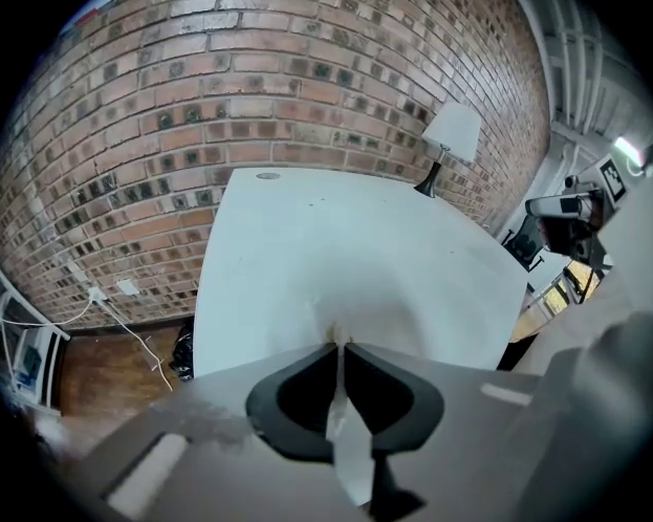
viewer distance to the surface at (409, 339)	12.8 centimeters
dist the surface at (354, 276) to the surface at (451, 335)	12.9 centimeters
the surface at (419, 255) distance to camera	22.5 centimeters
the surface at (229, 300) ↔ the surface at (223, 218) distance	14.3 centimeters
the surface at (229, 300) z distance from camera	12.8 centimeters
farther from viewpoint the surface at (429, 129) vs the surface at (451, 335)	The surface at (429, 129)
